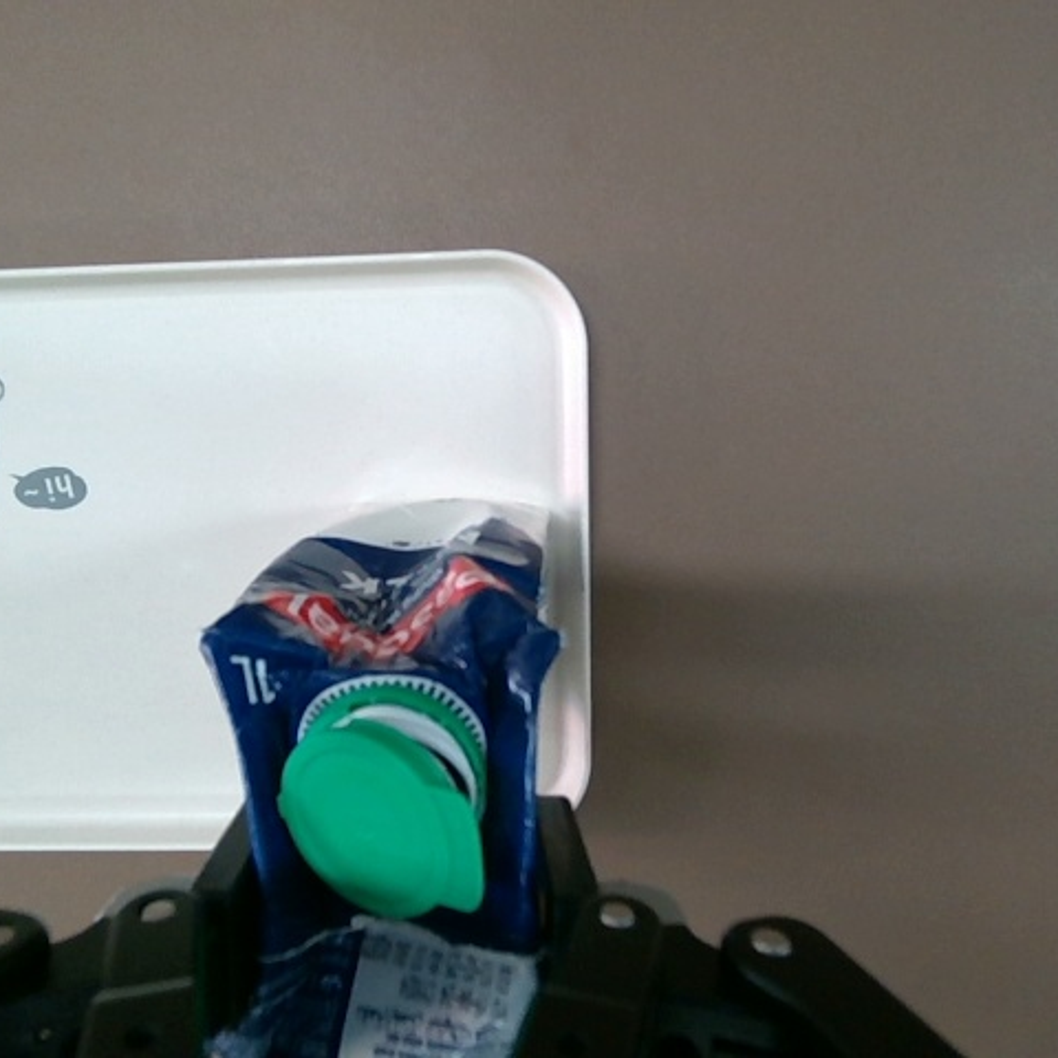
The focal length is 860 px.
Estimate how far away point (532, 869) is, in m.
0.130
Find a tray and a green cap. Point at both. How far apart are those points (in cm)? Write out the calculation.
Tray: pixel (3, 574), depth ≈ 32.7 cm
Green cap: pixel (373, 810), depth ≈ 12.1 cm
Offset in the image plane ≈ 16.8 cm
Depth offset = 32.7 − 12.1 = 20.6 cm
Straight-line distance = √(offset in the image plane² + depth offset²) = √(16.8² + 20.6²) = 26.6 cm
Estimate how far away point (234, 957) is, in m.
0.128
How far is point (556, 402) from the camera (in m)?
0.309
